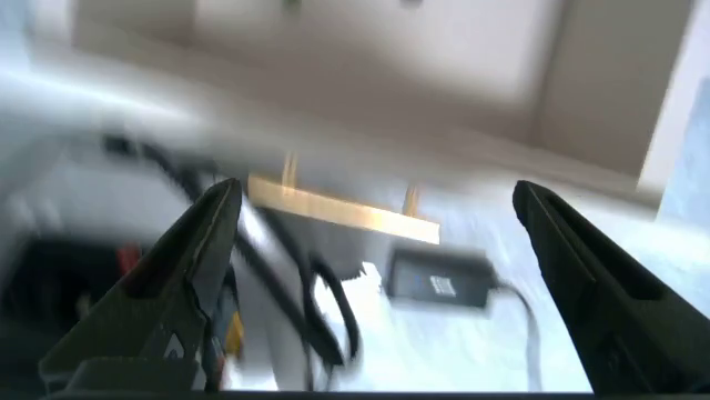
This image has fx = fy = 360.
the spot at (x=254, y=230) or the spot at (x=140, y=20) farther away ... The spot at (x=254, y=230)
d(the spot at (x=616, y=376), the spot at (x=254, y=230)) ... 439 mm
shallower of the spot at (x=567, y=270) and the spot at (x=285, y=377) ... The spot at (x=567, y=270)
